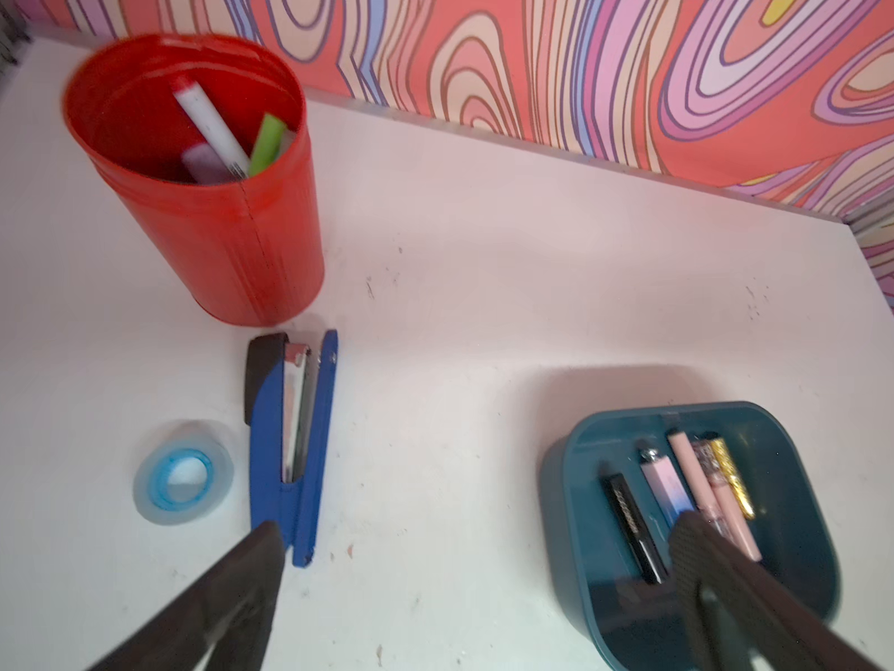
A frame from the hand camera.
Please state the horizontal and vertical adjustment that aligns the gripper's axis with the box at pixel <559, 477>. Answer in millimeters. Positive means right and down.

71, 126

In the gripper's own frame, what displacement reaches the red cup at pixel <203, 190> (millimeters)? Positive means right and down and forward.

-120, -64, 120

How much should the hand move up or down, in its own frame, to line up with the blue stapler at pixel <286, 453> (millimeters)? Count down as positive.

98

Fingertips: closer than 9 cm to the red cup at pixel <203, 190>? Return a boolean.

false

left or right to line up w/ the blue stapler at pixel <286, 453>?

left

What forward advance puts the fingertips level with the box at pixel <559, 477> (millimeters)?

137

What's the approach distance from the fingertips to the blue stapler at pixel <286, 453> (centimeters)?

13.1

